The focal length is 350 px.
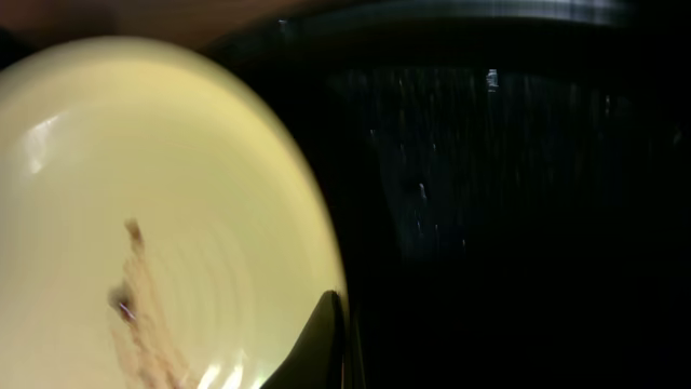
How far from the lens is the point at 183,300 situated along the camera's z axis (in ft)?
0.369

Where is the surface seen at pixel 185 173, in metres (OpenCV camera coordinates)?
(-0.048, -0.006, 0.107)

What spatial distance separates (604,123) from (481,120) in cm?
2.7

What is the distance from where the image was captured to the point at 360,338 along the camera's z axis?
68mm

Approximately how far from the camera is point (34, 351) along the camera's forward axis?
5.14 inches

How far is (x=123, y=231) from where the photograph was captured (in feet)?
0.379

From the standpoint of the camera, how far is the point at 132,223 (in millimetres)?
114

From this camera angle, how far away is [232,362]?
0.110 m

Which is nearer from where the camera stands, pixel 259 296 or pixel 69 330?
pixel 259 296

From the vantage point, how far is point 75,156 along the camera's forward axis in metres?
0.115

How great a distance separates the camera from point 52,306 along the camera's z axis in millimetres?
127

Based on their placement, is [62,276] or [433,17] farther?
[62,276]

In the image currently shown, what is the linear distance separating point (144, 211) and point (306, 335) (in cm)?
7.4

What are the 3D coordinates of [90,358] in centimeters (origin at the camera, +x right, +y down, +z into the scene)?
(-9.2, 6.0, 12.6)

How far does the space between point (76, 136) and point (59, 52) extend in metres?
0.026

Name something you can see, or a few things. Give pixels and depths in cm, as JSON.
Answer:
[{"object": "yellow plate", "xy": [162, 195], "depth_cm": 11.0}]

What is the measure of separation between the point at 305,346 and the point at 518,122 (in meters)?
0.074
